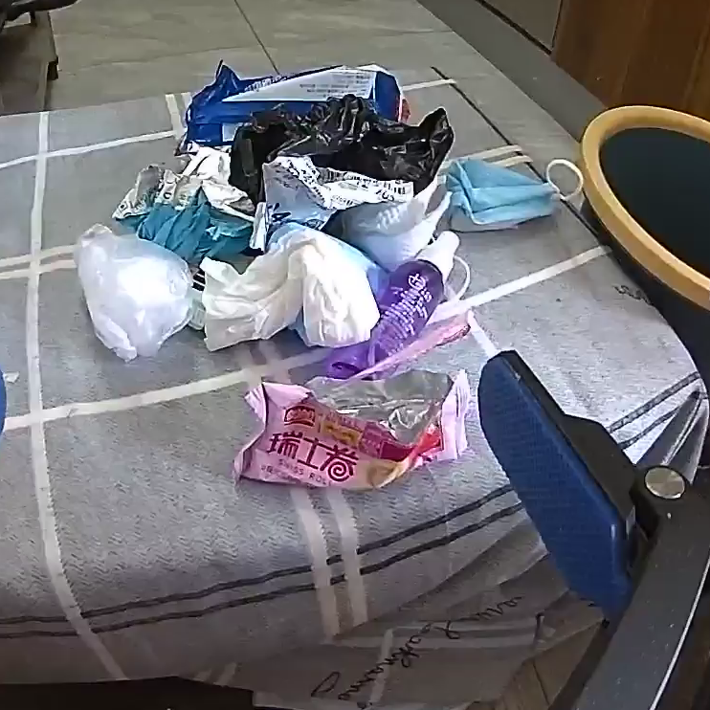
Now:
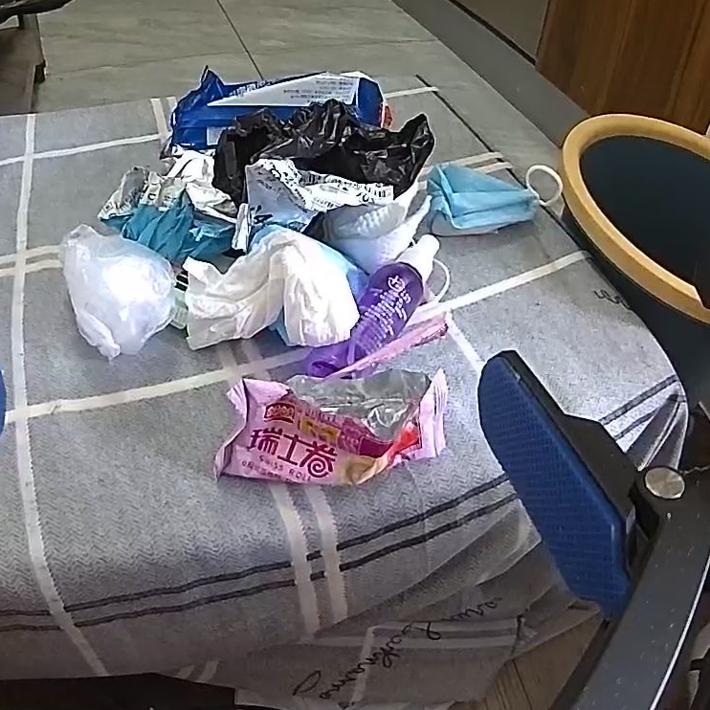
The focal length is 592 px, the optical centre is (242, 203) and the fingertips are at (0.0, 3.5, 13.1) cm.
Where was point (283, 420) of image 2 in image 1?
[304, 423]
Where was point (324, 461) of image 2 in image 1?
[345, 465]
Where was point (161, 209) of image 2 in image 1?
[177, 207]
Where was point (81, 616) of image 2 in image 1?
[99, 622]
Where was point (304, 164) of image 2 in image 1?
[323, 161]
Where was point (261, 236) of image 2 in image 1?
[279, 235]
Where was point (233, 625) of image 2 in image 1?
[253, 629]
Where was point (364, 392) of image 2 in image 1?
[385, 393]
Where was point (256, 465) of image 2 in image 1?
[276, 469]
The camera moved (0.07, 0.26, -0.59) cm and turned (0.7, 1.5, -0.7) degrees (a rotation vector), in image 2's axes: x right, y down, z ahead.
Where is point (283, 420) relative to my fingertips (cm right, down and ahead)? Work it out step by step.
Same point in image 1: (304, 423)
Lens distortion: too large to triangulate
Depth by eye: about 24.3 cm
Right of the camera: about 1.8 cm
Down from the camera: about 9.3 cm
From the fingertips = (right, down, depth) - fingertips = (1.8, 9.3, 24.3) - (0.0, 3.5, 13.1) = (1.8, 5.8, 11.2) cm
Would closing now pinch that exact spot? no
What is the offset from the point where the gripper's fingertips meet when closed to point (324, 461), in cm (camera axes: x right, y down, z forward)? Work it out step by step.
Same point in image 1: (345, 465)
Lens distortion: significant, but it mostly cancels in the depth
Corrected for the turn = (345, 465) rotated by (-0.7, -1.5, 0.7) degrees = (326, 474)
Shift in y = 474 - 461 = 13 px
Pixels from centre = 474 - 203 = 271 px
Depth = (focal length * move down - pixels from centre * move ahead) / shift = (592 * 0.26 - 271 * (-0.59)) / 13 = (153.92 - (-159.89)) / 13 = 313.81 / 13 = 24.1 cm
Right of the camera: about 3.6 cm
Down from the camera: about 11.4 cm
From the fingertips = (right, down, depth) - fingertips = (3.6, 11.4, 24.1) - (0.0, 3.5, 13.1) = (3.6, 7.9, 11.0) cm
Would closing now pinch that exact spot? no
